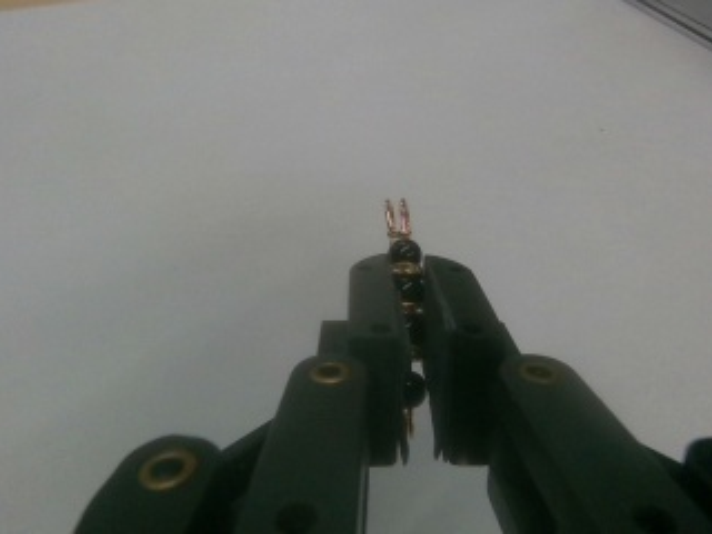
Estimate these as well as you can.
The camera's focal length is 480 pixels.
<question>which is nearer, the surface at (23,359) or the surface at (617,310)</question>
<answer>The surface at (23,359)</answer>
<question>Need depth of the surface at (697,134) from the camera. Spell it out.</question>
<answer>Two hundred fifty-one millimetres</answer>
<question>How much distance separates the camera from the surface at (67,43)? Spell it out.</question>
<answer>Two hundred fifty-two millimetres</answer>
